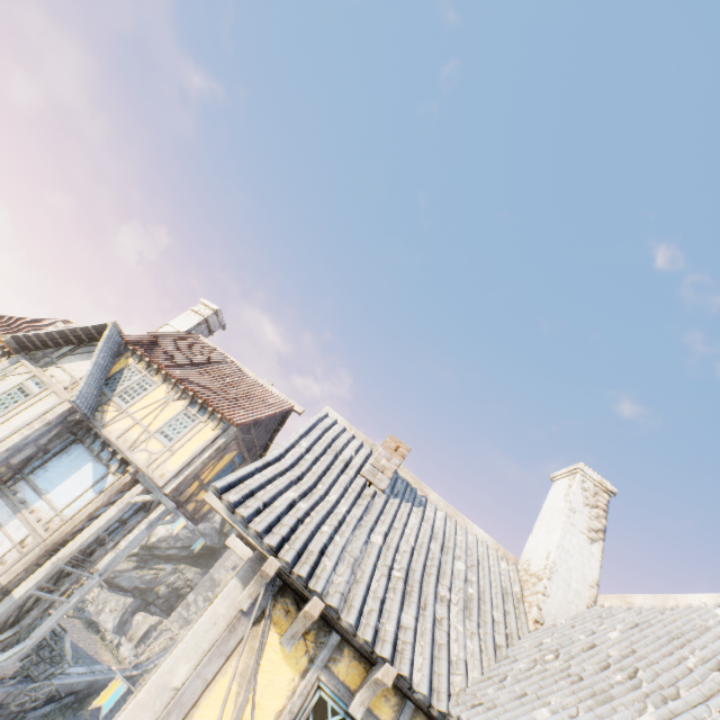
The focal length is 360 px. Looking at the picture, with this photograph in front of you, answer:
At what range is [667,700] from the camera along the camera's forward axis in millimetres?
3016

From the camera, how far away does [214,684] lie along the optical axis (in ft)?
12.5

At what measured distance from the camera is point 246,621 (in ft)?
13.5

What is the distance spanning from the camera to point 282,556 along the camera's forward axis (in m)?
4.16

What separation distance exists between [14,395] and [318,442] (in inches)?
512

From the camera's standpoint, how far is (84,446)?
12930 mm

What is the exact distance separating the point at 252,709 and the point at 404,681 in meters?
1.62

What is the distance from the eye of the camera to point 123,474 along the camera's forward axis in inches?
489

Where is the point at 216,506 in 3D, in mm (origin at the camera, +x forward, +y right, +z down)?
(4359, -1737, 1778)

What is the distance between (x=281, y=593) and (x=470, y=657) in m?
2.61

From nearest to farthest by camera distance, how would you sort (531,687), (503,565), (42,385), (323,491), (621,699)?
(621,699) < (531,687) < (323,491) < (503,565) < (42,385)

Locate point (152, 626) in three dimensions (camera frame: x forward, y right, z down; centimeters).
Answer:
(3688, -2126, 2725)

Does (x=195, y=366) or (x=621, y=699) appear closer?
(x=621, y=699)

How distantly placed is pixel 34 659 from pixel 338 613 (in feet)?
51.4

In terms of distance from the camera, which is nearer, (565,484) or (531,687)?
(531,687)

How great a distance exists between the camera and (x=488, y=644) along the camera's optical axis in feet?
16.5

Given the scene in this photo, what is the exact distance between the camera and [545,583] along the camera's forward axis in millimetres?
6223

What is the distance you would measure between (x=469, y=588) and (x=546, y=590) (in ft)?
4.85

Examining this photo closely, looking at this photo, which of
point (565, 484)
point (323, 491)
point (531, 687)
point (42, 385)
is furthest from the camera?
point (42, 385)

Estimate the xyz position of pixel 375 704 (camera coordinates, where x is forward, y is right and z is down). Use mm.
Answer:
(4027, 170, 3857)

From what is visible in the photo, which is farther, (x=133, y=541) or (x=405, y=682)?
(x=133, y=541)

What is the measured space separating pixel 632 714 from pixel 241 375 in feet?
52.9

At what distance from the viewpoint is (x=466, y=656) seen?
4.59m
